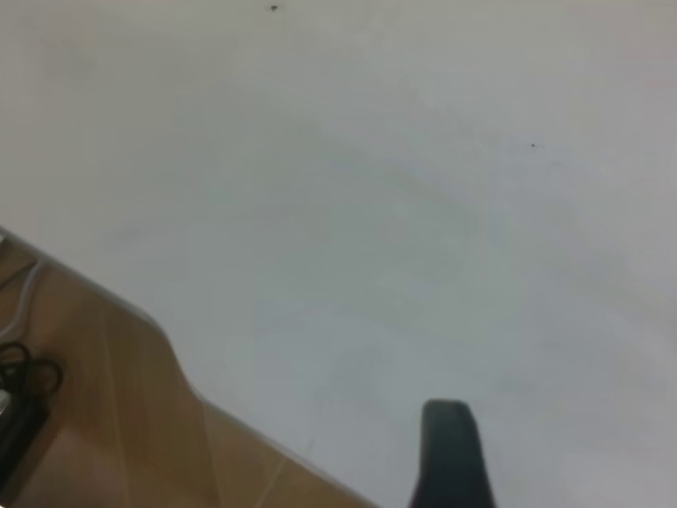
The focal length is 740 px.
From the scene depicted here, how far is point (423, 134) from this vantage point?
0.512 meters

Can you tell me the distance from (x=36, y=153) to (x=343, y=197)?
204 mm

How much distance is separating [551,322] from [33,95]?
1.221ft

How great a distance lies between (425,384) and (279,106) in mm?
217

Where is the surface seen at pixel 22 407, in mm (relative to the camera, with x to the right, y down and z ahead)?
(-581, 283, 1364)

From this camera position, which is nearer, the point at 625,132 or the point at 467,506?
the point at 467,506

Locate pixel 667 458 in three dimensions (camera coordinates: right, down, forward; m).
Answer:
(0.184, 0.115, 0.422)

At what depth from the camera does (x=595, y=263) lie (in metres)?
0.475

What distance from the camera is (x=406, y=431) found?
16.54 inches

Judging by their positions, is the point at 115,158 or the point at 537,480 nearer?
the point at 537,480

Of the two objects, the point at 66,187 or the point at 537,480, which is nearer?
the point at 537,480

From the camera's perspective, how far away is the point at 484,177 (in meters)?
0.499

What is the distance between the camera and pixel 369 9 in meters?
0.559

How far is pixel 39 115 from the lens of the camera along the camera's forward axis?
50.2 centimetres

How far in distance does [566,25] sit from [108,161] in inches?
13.61

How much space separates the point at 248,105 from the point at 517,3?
0.221 m

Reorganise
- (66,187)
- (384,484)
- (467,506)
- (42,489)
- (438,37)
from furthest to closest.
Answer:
(42,489) > (438,37) > (66,187) > (384,484) > (467,506)

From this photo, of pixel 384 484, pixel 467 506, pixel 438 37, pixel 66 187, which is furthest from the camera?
pixel 438 37

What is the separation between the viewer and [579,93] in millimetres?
535

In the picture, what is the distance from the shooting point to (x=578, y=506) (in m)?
0.408

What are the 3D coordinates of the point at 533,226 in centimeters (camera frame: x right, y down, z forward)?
(12.6, -1.8, 48.4)

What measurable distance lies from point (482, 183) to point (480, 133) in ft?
0.132

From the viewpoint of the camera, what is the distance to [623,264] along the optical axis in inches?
18.71
